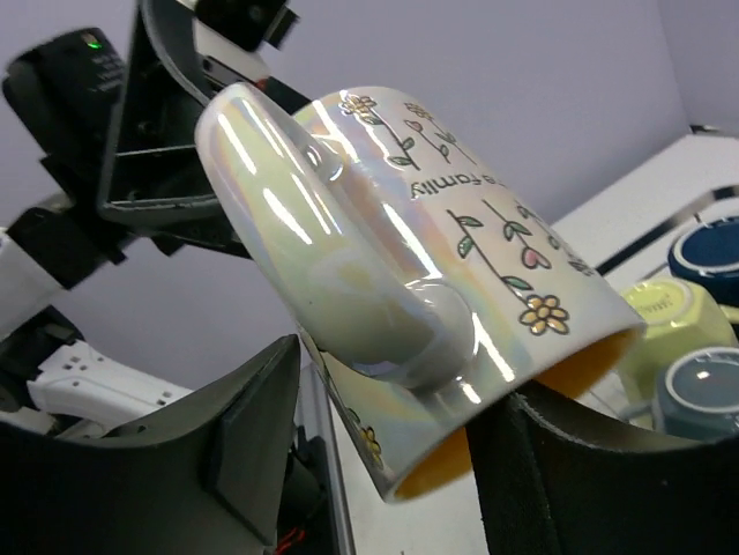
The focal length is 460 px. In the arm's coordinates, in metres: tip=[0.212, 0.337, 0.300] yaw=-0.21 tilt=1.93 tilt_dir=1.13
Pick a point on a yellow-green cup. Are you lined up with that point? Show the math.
Yellow-green cup: pixel (676, 318)
Spot straight below the gripper: below the image
Error right in the image ≈ 0.130 m
Error up in the image ≈ 0.119 m
Image right, in the arm's axes = (cos(yaw), sin(yaw)) = (cos(-0.21), sin(-0.21)) = (0.978, -0.208)
Image up, in the arm's axes = (-sin(yaw), cos(yaw)) = (0.208, 0.978)
Move = error right × image right + error up × image up = 0.130 × (0.978, -0.208) + 0.119 × (0.208, 0.978) = (0.152, 0.089) m
Goal = tip + move = (0.212, 0.337) + (0.152, 0.089) = (0.364, 0.426) m
Length of the move = √(0.152² + 0.089²) = 0.176 m
Lined up (within 0.02 m)? 0.176 ≥ 0.02, so no
